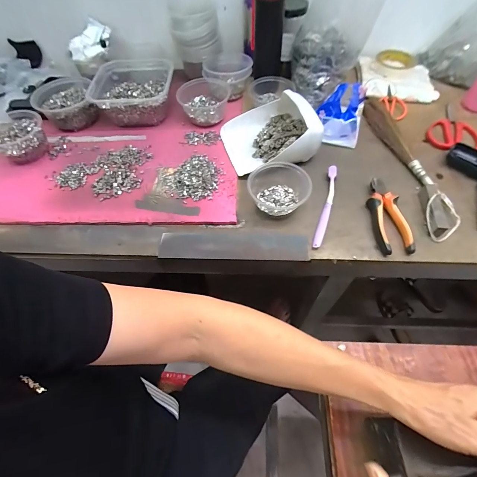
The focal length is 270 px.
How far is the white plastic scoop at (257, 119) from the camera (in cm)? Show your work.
Edge pixels: (230, 161), (317, 114)
Actual span across the line of sight ≈ 19.8 cm
Span in the image = sqrt((317 - 230)^2 + (161 - 114)^2) = 99 px
Distance from the camera = focal length * actual span / span in the image = 270 * 19.8 / 99 = 54.0 cm
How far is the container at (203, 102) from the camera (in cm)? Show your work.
Edge pixels: (175, 97), (229, 97)
Actual span across the line of sight ≈ 12.2 cm
Span in the image = 229 - 175 = 54 px
Distance from the camera = focal length * actual span / span in the image = 270 * 12.2 / 54 = 61.0 cm
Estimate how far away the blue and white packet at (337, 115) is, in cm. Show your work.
Edge pixels: (345, 82), (345, 147)
Actual span across the line of sight ≈ 14.0 cm
Span in the image = 147 - 82 = 65 px
Distance from the camera = focal length * actual span / span in the image = 270 * 14.0 / 65 = 58.2 cm
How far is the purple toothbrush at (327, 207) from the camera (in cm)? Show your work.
Edge pixels: (334, 165), (317, 249)
Actual span across the line of sight ≈ 15.4 cm
Span in the image = sqrt((334 - 317)^2 + (249 - 165)^2) = 86 px
Distance from the camera = focal length * actual span / span in the image = 270 * 15.4 / 86 = 48.3 cm
